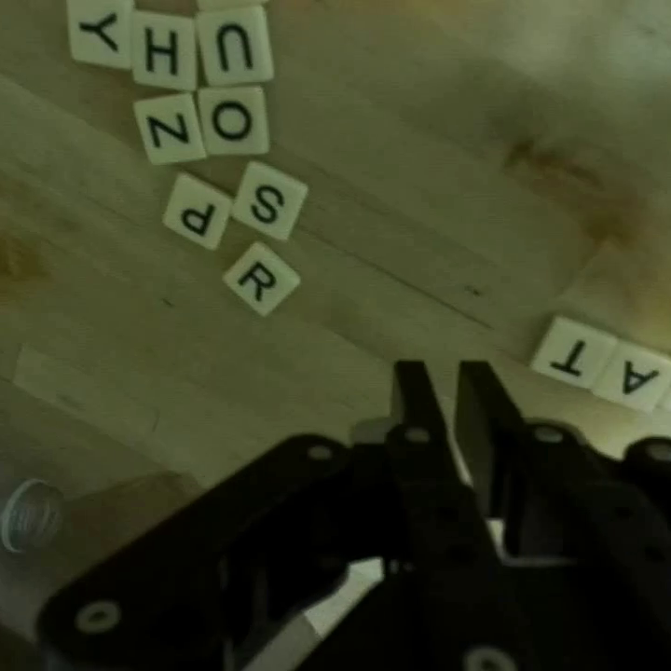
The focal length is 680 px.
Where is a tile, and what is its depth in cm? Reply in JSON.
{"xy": [269, 198], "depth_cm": 20.0}
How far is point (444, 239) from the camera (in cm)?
19.6
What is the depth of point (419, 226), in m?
0.195
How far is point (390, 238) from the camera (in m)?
0.200
